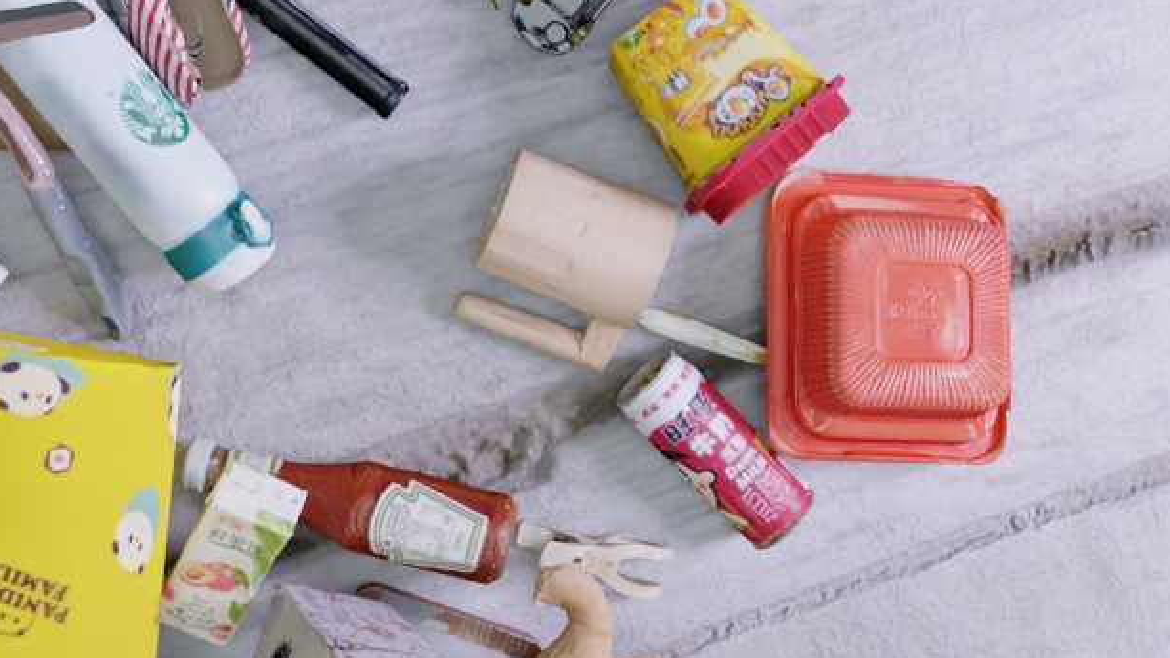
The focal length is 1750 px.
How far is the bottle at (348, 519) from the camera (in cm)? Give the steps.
Edge pixels: (179, 461), (513, 545)
Physical size ≈ 21.2 cm
Size in pixels = sqrt((513 - 179)^2 + (545 - 461)^2) = 344 px
Depth = focal length * physical size / size in pixels = 1750 * 21.2 / 344 = 107.8 cm
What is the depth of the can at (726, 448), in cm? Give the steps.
Edge pixels: (636, 370), (794, 527)
Physical size ≈ 14.1 cm
Size in pixels = sqrt((794 - 636)^2 + (527 - 370)^2) = 223 px
Depth = focal length * physical size / size in pixels = 1750 * 14.1 / 223 = 110.7 cm
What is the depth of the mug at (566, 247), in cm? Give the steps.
Edge pixels: (483, 232), (654, 296)
Physical size ≈ 11.3 cm
Size in pixels = sqrt((654 - 483)^2 + (296 - 232)^2) = 183 px
Depth = focal length * physical size / size in pixels = 1750 * 11.3 / 183 = 108.1 cm
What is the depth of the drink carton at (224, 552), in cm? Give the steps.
Edge pixels: (269, 474), (191, 636)
Physical size ≈ 10.8 cm
Size in pixels = sqrt((269 - 191)^2 + (636 - 474)^2) = 180 px
Depth = focal length * physical size / size in pixels = 1750 * 10.8 / 180 = 105.0 cm
